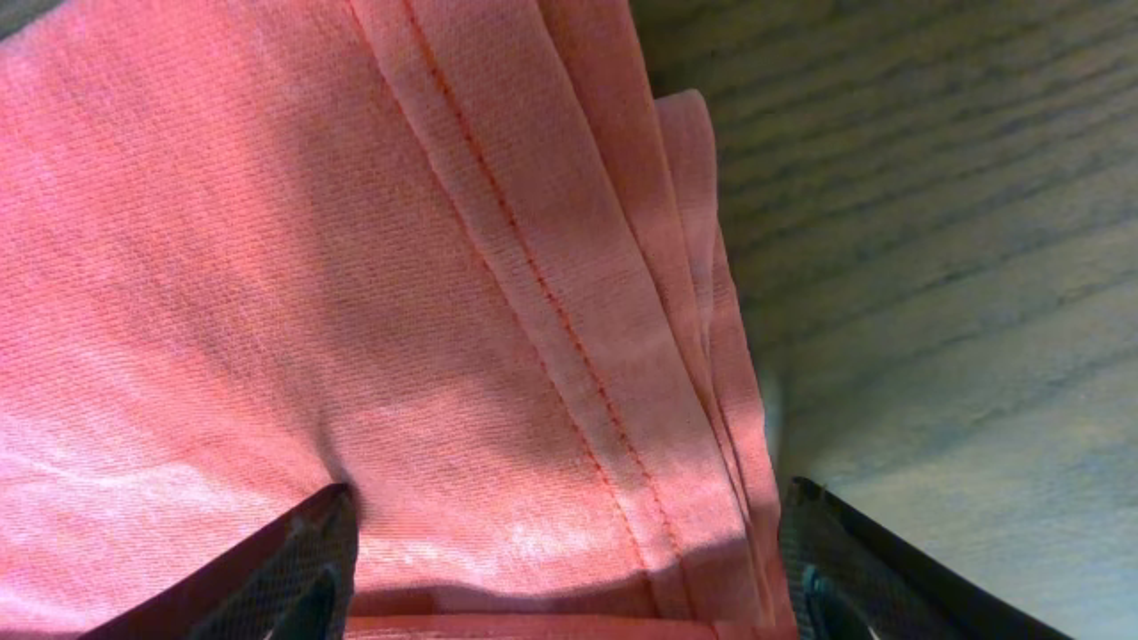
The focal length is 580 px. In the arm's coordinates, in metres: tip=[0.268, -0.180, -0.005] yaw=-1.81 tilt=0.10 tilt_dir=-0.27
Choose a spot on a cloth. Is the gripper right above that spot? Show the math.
Cloth: pixel (365, 281)
Where the gripper would land: (562, 529)
Error right in the picture ≈ -0.026 m
Error up in the picture ≈ 0.044 m
Picture right, in the arm's axes = (cos(yaw), sin(yaw)) = (cos(-1.81), sin(-1.81)) = (-0.237, -0.972)
Picture up, in the arm's axes = (-sin(yaw), cos(yaw)) = (0.972, -0.237)
Move = error right × picture right + error up × picture up = -0.026 × (-0.237, -0.972) + 0.044 × (0.972, -0.237) = (0.049, 0.015) m
Target = tip + move = (0.268, -0.180) + (0.049, 0.015) = (0.317, -0.165) m
Length of the move = √(0.049² + 0.015²) = 0.051 m
Lined up (within 0.02 m)? 0.051 ≥ 0.02, so no
